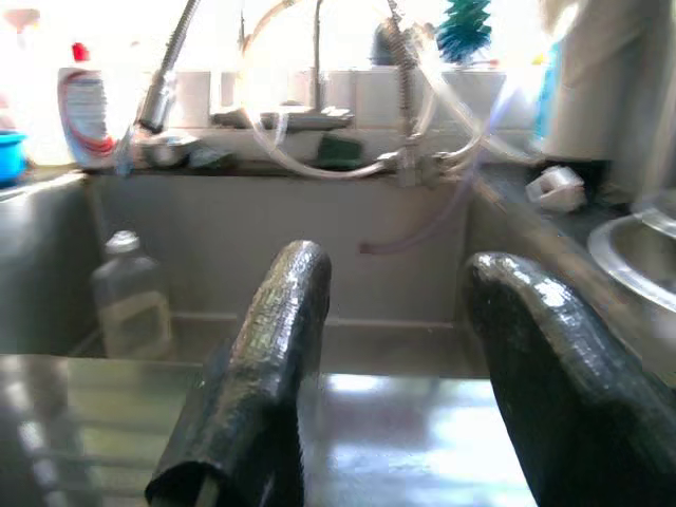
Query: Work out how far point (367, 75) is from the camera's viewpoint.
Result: About 49.8cm from the camera.
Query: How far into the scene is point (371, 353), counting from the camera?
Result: It's 49.6cm away.
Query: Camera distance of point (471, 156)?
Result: It's roughly 40.5cm from the lens.
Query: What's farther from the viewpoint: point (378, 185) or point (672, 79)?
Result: Point (378, 185) is deeper.
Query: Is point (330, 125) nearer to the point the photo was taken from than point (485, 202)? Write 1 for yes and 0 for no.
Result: 0
